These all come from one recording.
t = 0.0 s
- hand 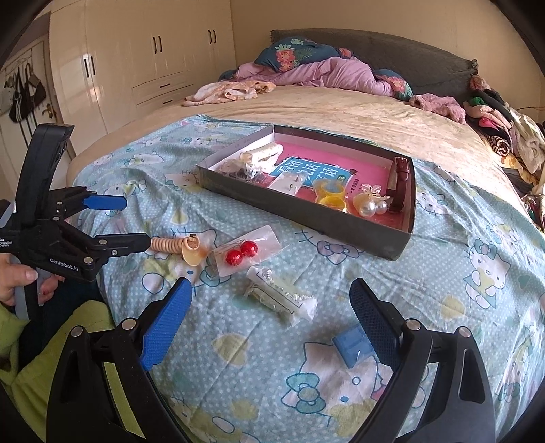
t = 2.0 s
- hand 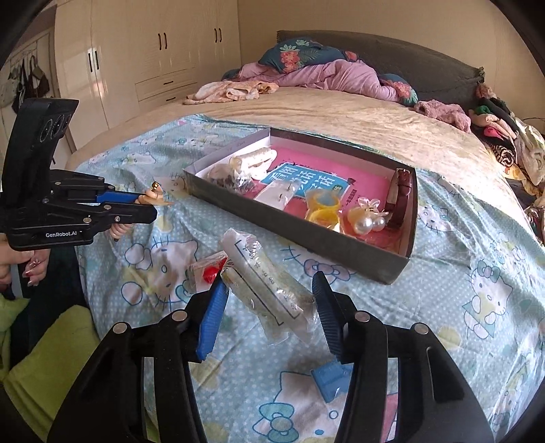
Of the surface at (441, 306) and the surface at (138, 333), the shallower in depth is the surface at (138, 333).
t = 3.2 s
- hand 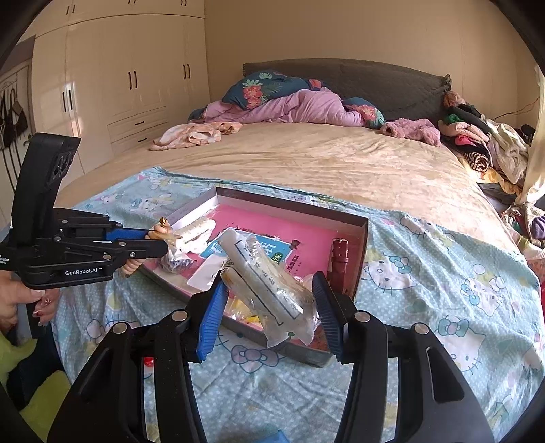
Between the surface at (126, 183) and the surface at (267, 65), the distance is 205.0 cm.
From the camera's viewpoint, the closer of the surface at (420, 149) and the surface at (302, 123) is the surface at (420, 149).
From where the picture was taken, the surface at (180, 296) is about 21.3 cm away.
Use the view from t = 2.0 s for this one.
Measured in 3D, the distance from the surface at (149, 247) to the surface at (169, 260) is 3.7 cm.
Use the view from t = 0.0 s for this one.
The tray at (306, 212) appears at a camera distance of 22.8 cm.
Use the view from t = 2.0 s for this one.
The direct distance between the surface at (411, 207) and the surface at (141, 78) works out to 242.0 cm.
